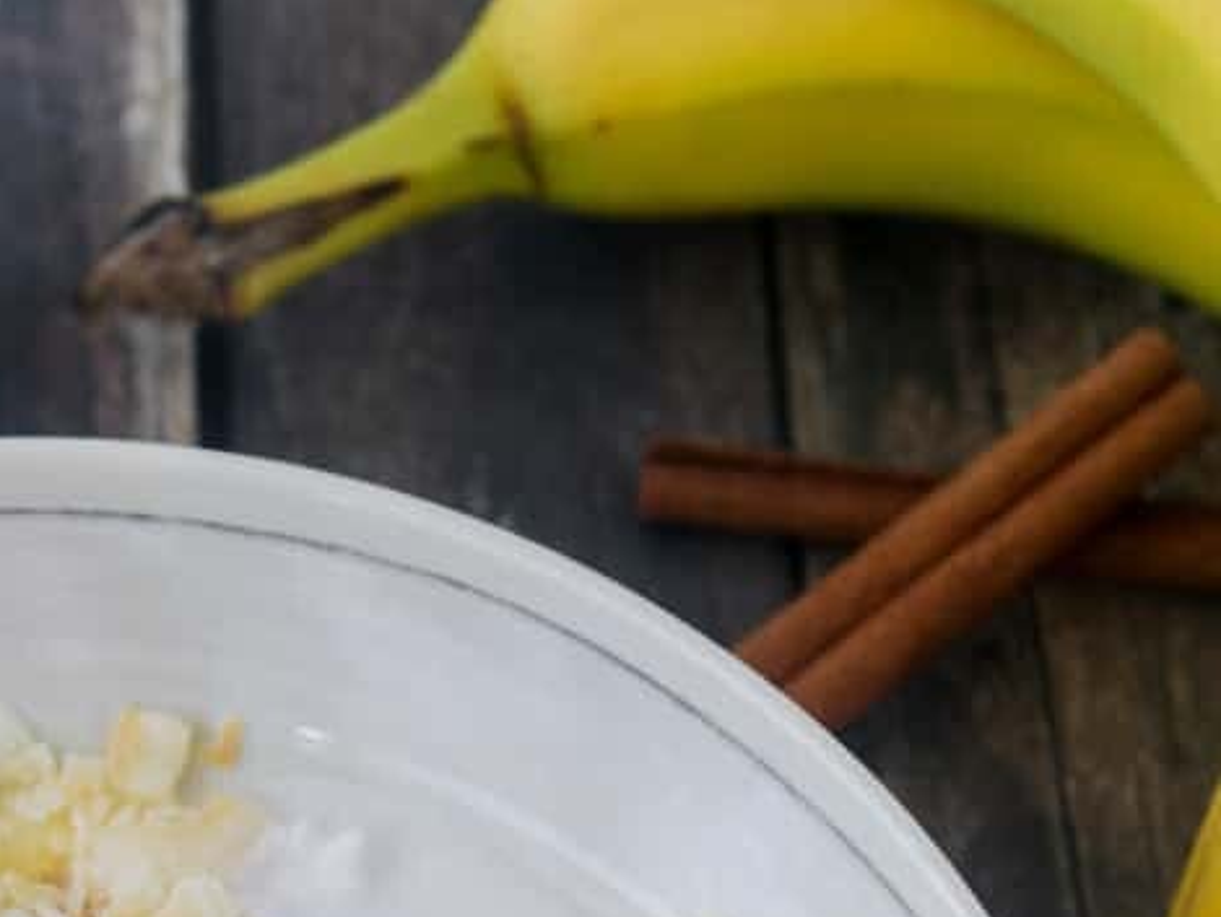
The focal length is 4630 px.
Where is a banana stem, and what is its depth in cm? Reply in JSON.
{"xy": [315, 203], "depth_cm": 51.5}
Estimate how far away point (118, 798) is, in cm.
45.3
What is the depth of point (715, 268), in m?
0.54
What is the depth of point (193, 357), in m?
0.53
